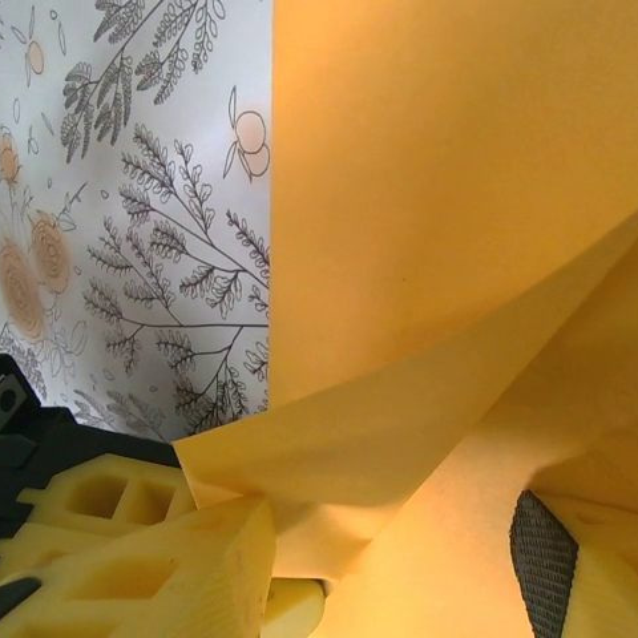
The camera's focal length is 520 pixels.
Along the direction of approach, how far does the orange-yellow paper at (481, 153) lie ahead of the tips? 1 centimetre more.
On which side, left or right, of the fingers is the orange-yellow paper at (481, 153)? For the orange-yellow paper at (481, 153), it's right.
